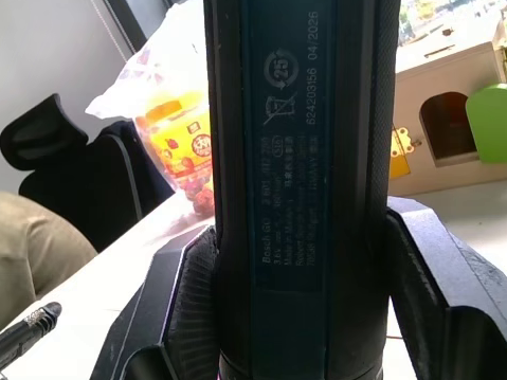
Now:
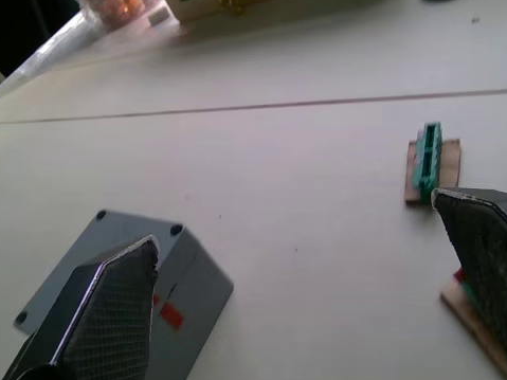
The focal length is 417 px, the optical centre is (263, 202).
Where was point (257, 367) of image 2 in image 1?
out of view
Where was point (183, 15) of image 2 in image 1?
hidden
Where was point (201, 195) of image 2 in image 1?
out of view
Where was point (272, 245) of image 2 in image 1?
out of view
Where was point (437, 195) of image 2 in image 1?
on the gripper
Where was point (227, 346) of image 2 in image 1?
out of view
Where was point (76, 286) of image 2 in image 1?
on the gripper
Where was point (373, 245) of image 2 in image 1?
out of view
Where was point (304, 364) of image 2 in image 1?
out of view
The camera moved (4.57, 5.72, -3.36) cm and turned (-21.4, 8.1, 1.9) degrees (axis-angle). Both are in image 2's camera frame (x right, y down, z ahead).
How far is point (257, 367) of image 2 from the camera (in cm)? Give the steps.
Same point in image 1: out of view, so can't triangulate
Depth by eye ≈ 18.2 cm
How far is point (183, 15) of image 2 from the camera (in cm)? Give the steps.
Same point in image 1: hidden, so can't triangulate
Depth by eye ≈ 52.3 cm
